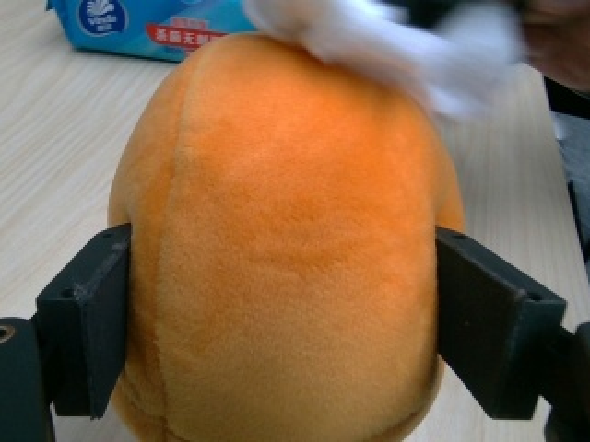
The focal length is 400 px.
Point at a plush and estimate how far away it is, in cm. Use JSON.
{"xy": [286, 186], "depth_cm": 6.8}
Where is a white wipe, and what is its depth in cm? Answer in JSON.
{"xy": [476, 59], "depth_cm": 8.6}
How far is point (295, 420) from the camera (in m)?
0.066
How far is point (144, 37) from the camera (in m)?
0.288
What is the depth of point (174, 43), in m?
0.289
